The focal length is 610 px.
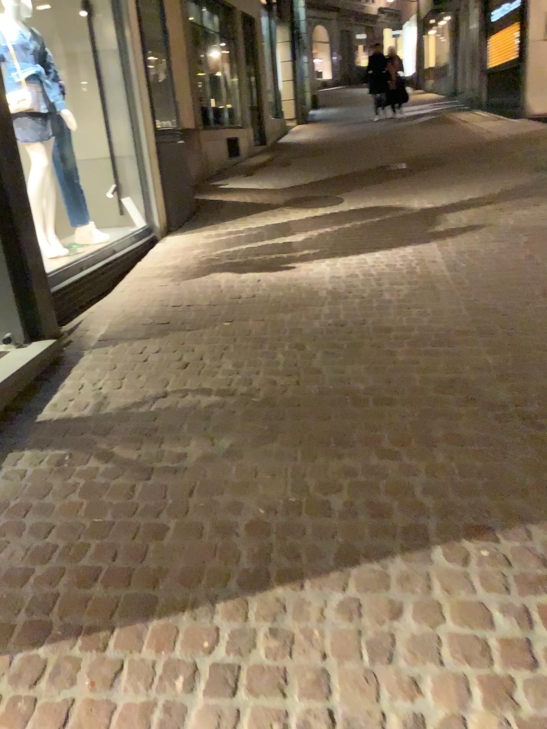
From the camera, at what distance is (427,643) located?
5.00ft

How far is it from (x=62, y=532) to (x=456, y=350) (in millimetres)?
2059

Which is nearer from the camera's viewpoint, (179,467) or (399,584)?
(399,584)

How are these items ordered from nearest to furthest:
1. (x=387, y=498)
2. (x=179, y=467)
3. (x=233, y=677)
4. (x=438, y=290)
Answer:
(x=233, y=677), (x=387, y=498), (x=179, y=467), (x=438, y=290)

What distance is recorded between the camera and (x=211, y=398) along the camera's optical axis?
285 centimetres

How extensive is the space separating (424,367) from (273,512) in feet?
4.16

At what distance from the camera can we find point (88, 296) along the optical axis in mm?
4418

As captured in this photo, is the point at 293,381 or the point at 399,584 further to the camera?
the point at 293,381

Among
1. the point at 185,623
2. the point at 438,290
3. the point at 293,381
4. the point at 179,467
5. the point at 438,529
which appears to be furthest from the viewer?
the point at 438,290

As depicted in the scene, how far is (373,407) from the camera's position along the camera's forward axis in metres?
2.65

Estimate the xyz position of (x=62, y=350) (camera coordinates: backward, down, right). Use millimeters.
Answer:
(-3568, -37, -1234)

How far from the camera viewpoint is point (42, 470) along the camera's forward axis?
2398 mm

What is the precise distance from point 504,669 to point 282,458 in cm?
110

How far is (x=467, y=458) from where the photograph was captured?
2242 millimetres

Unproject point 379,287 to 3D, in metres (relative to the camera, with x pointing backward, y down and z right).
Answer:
(-4.15, -0.47, 0.73)

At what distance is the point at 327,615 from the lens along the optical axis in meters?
1.64

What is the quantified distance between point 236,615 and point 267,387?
4.48ft

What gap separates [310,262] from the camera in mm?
4879

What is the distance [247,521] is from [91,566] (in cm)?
51

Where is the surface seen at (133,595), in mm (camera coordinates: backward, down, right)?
(-1767, 696, -403)

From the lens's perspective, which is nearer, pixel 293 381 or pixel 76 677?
pixel 76 677

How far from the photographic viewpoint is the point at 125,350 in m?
3.49

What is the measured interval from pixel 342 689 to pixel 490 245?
4003mm
